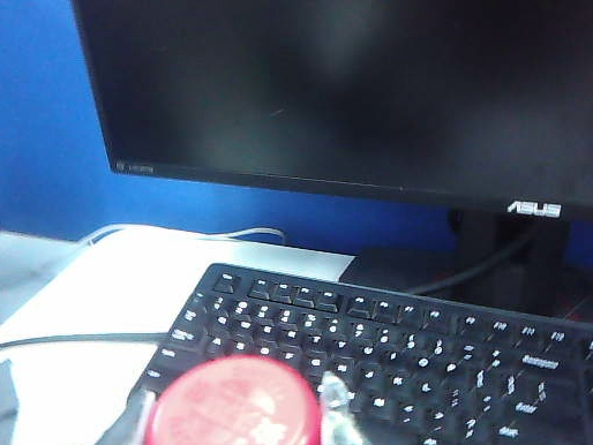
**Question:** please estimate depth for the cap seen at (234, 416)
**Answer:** 3.5 inches.

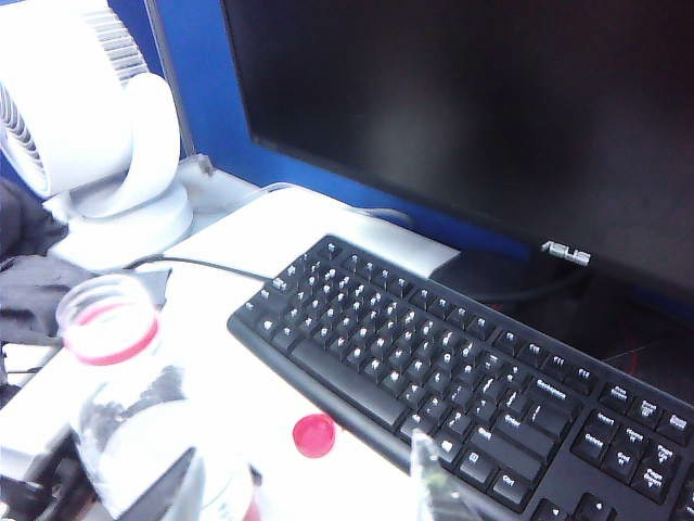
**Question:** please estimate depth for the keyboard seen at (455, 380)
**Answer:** 15.0 inches.

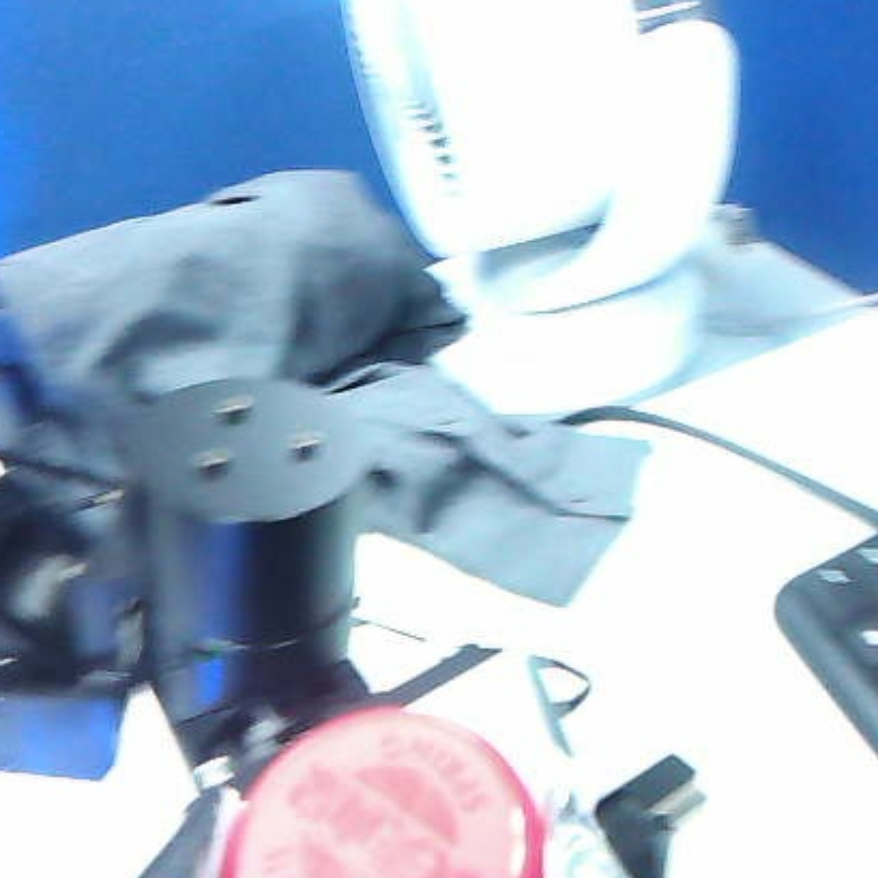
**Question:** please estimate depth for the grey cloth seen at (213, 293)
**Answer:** 18.8 inches.

